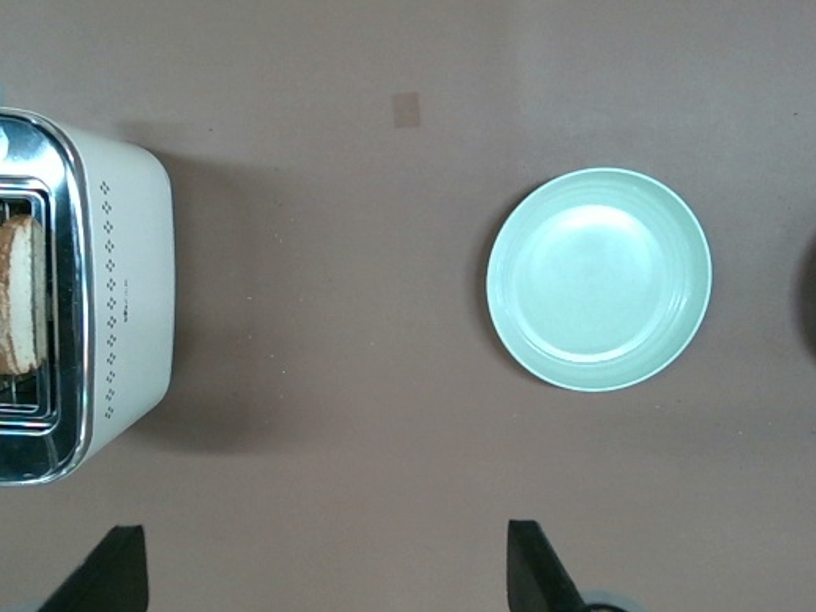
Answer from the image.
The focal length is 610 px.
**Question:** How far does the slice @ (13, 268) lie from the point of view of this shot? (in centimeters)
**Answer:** around 35.8 cm

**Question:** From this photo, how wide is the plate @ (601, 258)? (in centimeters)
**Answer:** around 19.9 cm

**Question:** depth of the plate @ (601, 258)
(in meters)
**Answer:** around 0.550 m

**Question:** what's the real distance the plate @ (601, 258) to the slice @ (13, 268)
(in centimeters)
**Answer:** around 46.3 cm

